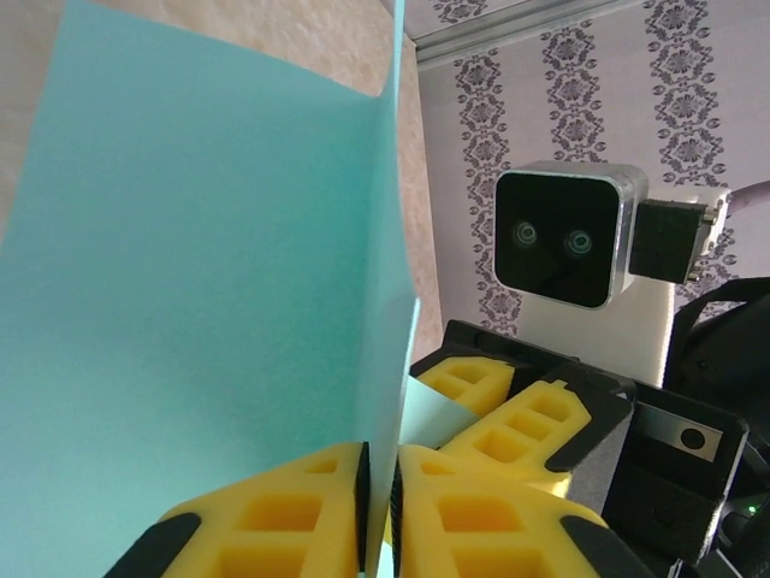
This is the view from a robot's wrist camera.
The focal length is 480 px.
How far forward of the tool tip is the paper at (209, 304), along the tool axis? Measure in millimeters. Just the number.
76

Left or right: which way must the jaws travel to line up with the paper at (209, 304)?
left

